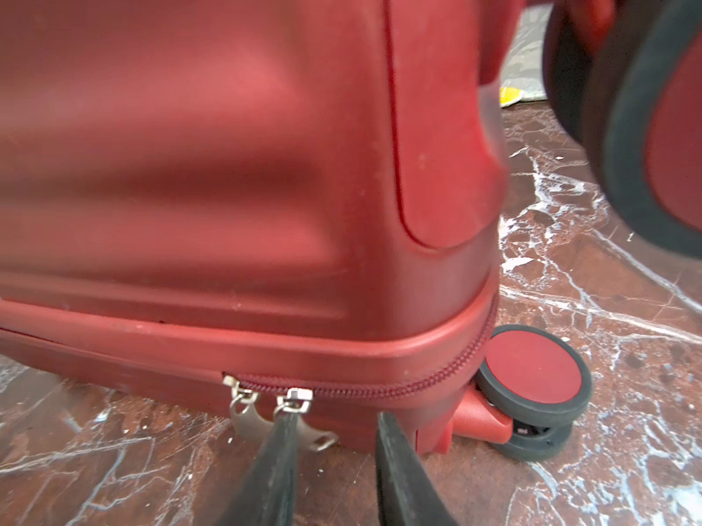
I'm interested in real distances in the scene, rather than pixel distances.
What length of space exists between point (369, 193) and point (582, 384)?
0.550ft

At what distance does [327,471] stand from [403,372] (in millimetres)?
140

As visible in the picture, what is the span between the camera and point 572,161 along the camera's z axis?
384 mm

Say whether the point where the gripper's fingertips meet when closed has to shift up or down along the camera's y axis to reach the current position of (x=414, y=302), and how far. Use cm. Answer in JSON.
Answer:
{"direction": "up", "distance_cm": 4.1}

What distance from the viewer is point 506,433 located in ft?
0.524

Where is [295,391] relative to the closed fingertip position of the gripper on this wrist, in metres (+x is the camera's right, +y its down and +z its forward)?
(-0.015, -0.008, 0.007)

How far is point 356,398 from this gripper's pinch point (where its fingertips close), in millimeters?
11

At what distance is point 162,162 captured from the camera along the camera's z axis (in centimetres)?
6.7

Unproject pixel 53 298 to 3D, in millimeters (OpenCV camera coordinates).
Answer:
(-125, 14, 118)

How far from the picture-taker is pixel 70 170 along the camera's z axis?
0.246ft

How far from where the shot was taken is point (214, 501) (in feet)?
0.606

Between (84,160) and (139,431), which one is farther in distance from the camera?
(139,431)

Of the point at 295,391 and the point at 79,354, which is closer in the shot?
the point at 295,391

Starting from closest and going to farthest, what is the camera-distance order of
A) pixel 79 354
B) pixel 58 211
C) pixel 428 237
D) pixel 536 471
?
pixel 428 237, pixel 58 211, pixel 79 354, pixel 536 471

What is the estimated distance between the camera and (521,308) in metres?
0.249

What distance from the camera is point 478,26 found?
0.168 feet

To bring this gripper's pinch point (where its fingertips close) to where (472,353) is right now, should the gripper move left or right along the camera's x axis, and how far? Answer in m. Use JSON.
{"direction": "right", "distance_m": 0.044}

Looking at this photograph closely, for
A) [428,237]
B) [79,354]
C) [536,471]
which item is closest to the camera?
[428,237]

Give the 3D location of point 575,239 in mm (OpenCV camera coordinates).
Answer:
(213, -21, 293)

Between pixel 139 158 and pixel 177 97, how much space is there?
20 millimetres

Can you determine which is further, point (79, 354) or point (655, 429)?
point (655, 429)

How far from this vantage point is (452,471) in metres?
0.180

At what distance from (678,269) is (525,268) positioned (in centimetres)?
11.0

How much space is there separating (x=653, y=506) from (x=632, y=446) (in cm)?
2.7

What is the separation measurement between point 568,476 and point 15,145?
27.2 cm

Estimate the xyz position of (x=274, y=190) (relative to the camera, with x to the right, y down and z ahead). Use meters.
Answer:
(-0.018, -0.015, 0.067)

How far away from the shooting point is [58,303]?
11.9cm
